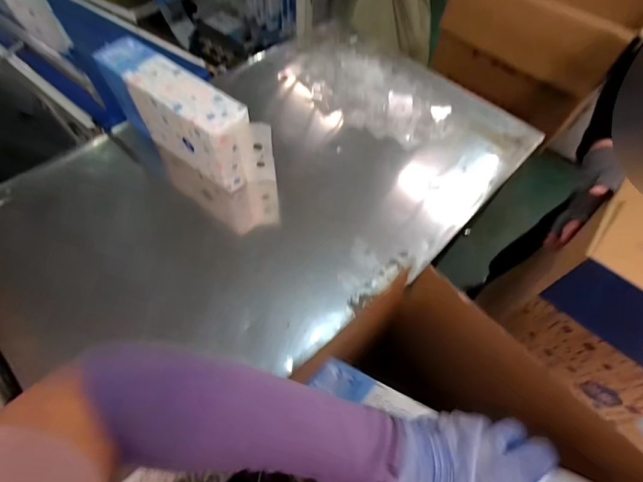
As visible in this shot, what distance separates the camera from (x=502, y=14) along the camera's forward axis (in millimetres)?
960

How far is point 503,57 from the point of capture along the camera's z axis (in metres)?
1.051

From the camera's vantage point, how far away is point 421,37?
165.8 cm

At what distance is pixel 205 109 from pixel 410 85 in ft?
1.880

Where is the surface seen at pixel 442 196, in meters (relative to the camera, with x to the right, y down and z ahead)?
(0.265, -0.096, 0.737)

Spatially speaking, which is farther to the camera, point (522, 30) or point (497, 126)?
point (522, 30)

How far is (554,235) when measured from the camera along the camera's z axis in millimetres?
578

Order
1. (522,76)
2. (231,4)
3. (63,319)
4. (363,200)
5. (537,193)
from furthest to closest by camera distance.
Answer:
(231,4) → (537,193) → (522,76) → (363,200) → (63,319)

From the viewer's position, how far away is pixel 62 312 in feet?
1.635

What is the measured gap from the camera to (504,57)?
104.9 centimetres

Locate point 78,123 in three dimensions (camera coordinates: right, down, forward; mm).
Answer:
(-585, -284, 815)

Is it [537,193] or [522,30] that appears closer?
[522,30]

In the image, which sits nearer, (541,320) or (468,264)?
(541,320)

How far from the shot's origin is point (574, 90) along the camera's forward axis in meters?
0.994

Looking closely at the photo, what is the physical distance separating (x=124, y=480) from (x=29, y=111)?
1.519 m

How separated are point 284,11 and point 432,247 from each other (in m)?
1.460

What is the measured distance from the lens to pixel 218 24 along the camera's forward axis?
1966 millimetres

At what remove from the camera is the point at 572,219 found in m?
0.548

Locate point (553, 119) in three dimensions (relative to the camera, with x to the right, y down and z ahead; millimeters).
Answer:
(757, -395, 1101)

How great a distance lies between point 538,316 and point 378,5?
58.66 inches

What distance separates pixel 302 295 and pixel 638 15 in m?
1.439

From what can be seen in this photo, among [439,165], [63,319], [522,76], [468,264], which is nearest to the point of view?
[63,319]

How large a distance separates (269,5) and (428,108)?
1.208 meters
